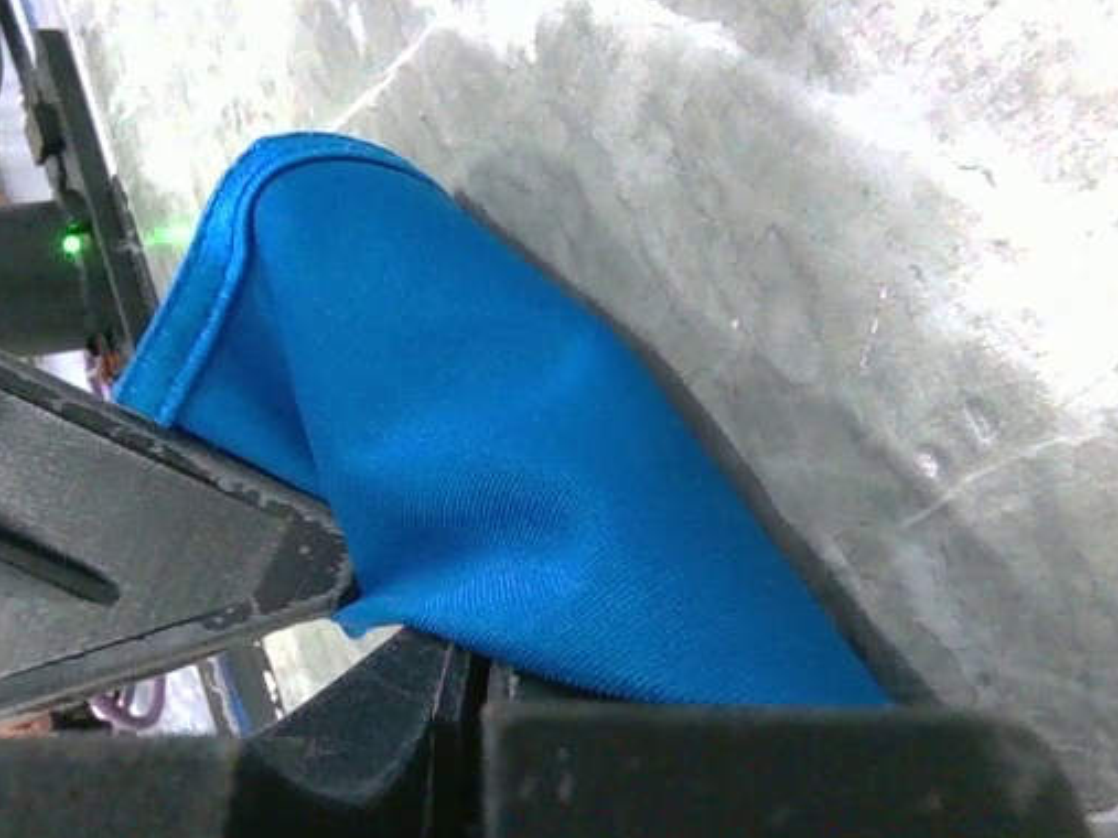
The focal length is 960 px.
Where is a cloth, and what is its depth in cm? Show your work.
Position in the image: (364, 351)
Edge pixels: (366, 627), (634, 359)
Span in pixels = √((634 − 366)² + (627 − 359)²) = 379 px
Real span ≈ 4.8 cm
Depth = focal length × real span / span in pixels = 960 × 4.8 / 379 = 12.2 cm
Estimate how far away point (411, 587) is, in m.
0.117
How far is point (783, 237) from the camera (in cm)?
10.1
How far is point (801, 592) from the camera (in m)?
0.105
